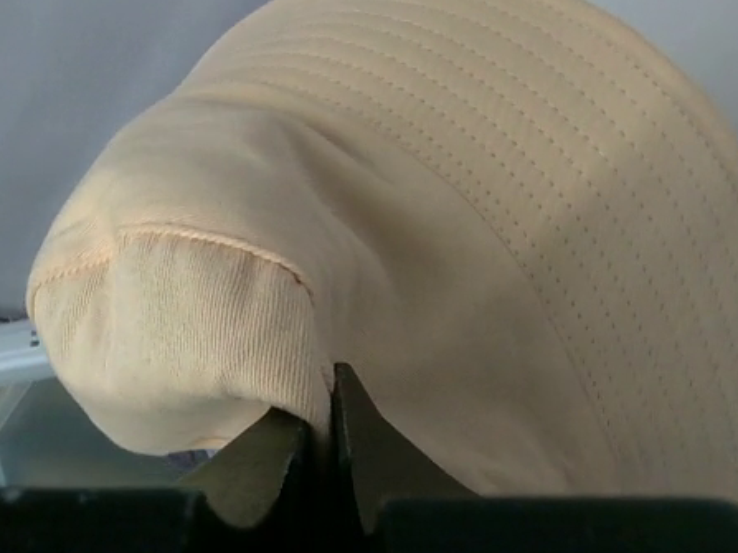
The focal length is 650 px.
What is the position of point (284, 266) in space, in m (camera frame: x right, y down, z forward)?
(-0.018, -0.002, 0.135)

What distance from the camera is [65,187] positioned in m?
0.78

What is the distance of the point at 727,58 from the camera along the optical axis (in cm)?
49.3

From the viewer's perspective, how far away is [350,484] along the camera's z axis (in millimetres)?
80

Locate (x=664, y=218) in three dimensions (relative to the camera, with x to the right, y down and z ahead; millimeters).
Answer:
(80, -16, 183)

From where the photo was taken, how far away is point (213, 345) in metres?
0.13

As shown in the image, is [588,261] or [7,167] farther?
[7,167]

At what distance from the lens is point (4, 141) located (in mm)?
706

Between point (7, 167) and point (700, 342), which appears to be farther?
point (7, 167)

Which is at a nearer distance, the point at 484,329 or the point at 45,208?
the point at 484,329

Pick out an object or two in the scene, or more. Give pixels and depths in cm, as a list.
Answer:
- tan hat (510, 226): 19.3 cm

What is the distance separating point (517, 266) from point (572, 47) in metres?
0.07

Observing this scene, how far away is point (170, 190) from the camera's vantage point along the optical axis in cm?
14.7

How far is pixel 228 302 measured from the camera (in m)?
0.13

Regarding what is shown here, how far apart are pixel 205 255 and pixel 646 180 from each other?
0.12m

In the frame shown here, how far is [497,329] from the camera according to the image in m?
0.19

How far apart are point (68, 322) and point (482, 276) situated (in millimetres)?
113

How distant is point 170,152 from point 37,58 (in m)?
0.63
